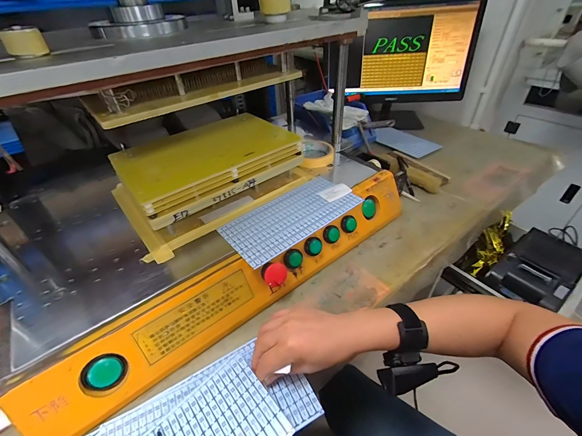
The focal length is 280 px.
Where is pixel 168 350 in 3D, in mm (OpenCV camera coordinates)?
(-160, 173, 365)

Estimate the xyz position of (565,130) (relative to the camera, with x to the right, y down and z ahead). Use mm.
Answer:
(1063, -339, 1090)

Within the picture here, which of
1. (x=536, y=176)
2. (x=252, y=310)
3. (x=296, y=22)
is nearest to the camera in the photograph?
(x=252, y=310)

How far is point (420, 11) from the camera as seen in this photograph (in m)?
0.770

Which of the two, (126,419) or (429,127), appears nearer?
(126,419)

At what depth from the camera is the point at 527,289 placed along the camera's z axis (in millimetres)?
614

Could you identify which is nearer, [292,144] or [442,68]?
[292,144]

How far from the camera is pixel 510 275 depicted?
0.636m

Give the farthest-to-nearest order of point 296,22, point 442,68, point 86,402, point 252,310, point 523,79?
point 523,79, point 442,68, point 296,22, point 252,310, point 86,402

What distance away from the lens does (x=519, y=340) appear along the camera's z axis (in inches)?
12.62

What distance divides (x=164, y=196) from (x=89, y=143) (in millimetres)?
519

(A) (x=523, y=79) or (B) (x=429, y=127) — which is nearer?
(B) (x=429, y=127)

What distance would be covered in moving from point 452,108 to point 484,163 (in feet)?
0.760

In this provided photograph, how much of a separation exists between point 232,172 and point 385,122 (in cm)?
49.4

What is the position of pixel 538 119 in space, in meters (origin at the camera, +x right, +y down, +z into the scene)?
(0.981, -0.393, 1.117)

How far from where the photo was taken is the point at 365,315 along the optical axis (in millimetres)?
359

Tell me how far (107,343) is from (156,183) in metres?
0.212

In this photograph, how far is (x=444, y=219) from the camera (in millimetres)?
589

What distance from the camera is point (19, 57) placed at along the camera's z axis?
29.3 cm

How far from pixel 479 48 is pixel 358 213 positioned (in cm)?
69.7

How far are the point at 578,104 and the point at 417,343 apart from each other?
43.85 inches

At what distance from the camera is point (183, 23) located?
1.415ft

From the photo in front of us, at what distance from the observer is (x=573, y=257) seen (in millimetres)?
635
